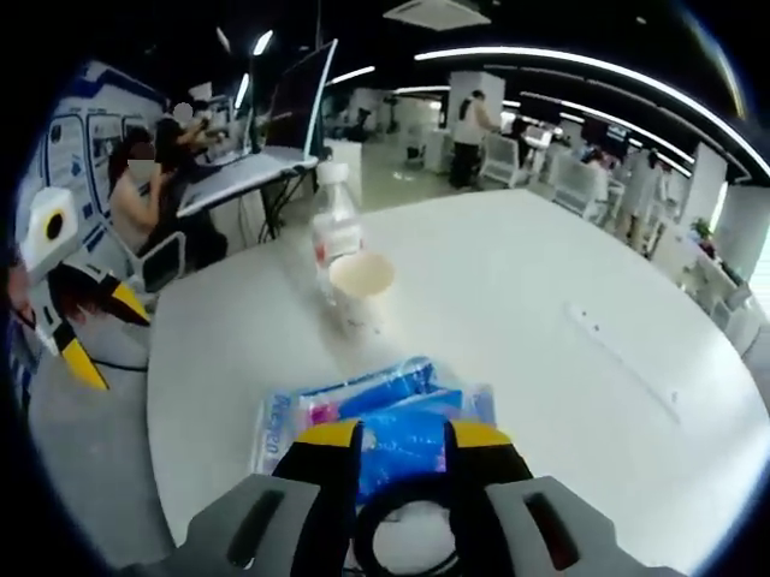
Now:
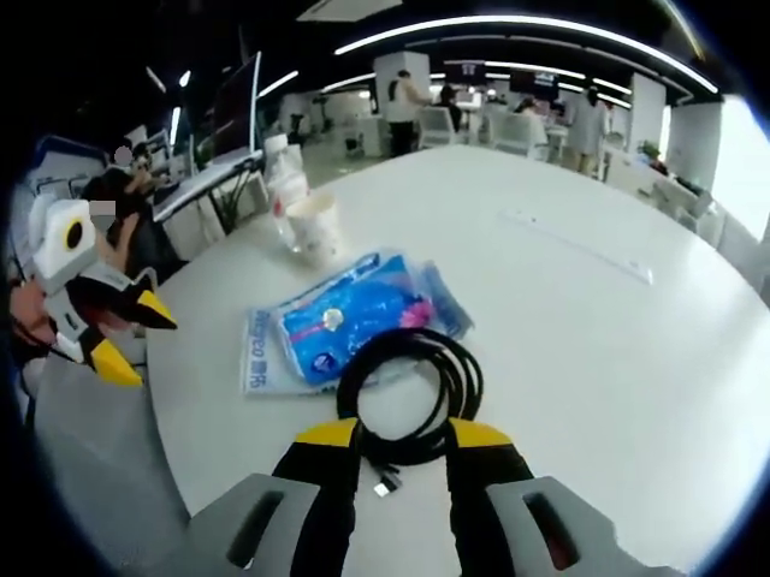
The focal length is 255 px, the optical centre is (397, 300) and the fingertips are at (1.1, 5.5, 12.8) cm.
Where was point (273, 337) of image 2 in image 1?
[291, 432]
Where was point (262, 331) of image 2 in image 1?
[279, 424]
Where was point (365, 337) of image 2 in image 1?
[394, 468]
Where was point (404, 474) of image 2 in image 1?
out of view
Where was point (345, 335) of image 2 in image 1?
[374, 460]
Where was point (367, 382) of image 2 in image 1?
[387, 516]
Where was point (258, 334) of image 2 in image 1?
[273, 428]
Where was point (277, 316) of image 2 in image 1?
[298, 406]
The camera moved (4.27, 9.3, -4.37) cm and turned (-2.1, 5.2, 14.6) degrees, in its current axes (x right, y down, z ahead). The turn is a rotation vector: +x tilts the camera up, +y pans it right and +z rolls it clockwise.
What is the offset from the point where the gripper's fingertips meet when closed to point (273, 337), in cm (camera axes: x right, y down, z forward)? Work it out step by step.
Match in image 1: (291, 432)
Lens distortion: too large to triangulate
Depth by eye ≈ 22.7 cm
Right of the camera ≈ -12.1 cm
Down from the camera ≈ 3.6 cm
Offset = (right, down, depth) − fingertips = (-12.1, 3.6, 22.7) − (1.1, 5.5, 12.8) = (-13.2, -1.9, 9.9) cm
Is that point where the fingertips would close? no
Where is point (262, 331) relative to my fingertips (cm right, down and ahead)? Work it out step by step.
Match in image 1: (279, 424)
Lens distortion: too large to triangulate
Depth by eye ≈ 22.5 cm
Right of the camera ≈ -13.2 cm
Down from the camera ≈ 3.1 cm
Offset = (right, down, depth) − fingertips = (-13.2, 3.1, 22.5) − (1.1, 5.5, 12.8) = (-14.3, -2.4, 9.7) cm
Is that point where the fingertips would close? no
